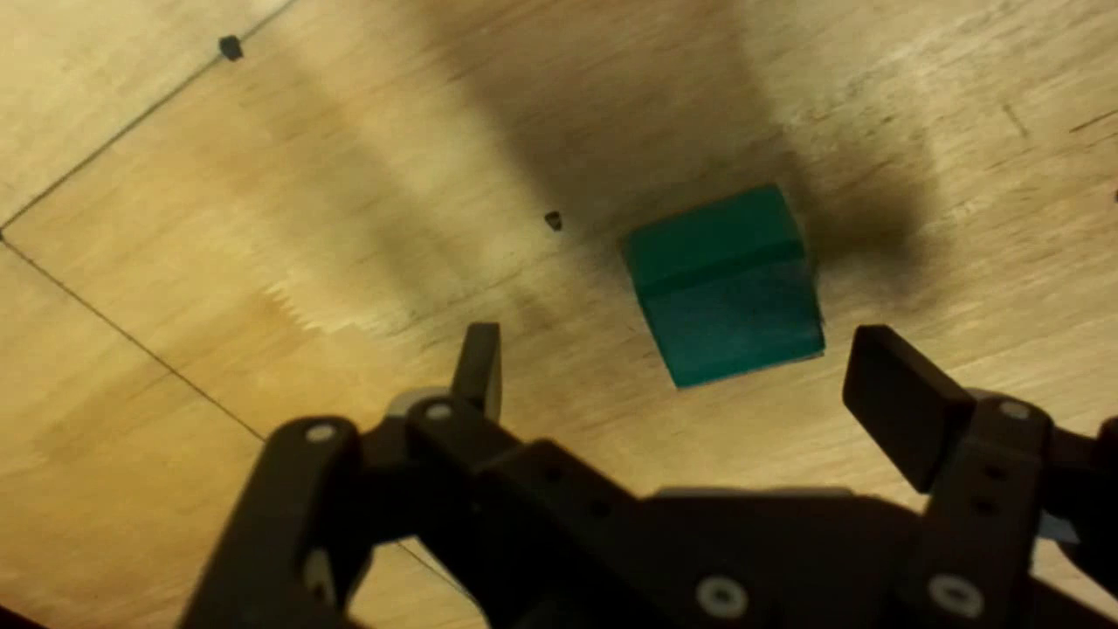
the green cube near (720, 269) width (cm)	3.8
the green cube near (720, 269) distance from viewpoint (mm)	146
